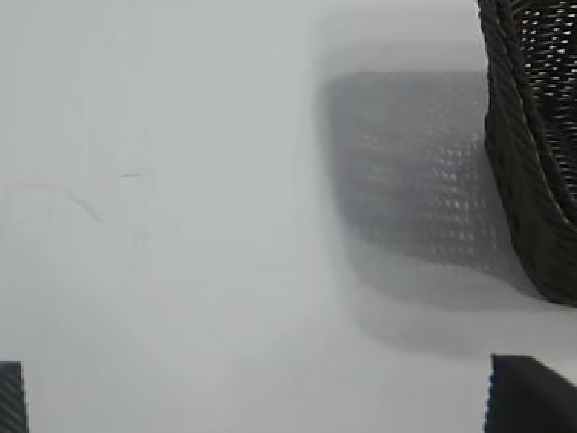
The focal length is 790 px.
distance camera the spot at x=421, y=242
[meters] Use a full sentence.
The camera is separated from the spot at x=421, y=242 by 0.438 m.
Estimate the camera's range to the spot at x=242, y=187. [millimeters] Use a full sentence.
Along the camera's viewing axis, the spot at x=242, y=187 is 454 mm out.
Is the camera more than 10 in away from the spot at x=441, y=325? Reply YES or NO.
YES
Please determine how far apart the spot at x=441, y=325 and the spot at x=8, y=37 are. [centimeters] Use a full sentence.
The distance from the spot at x=441, y=325 to the spot at x=8, y=37 is 33.3 cm.
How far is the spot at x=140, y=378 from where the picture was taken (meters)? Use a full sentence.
The camera sees the spot at x=140, y=378 at a depth of 0.373 m.
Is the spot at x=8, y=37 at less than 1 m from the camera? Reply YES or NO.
YES
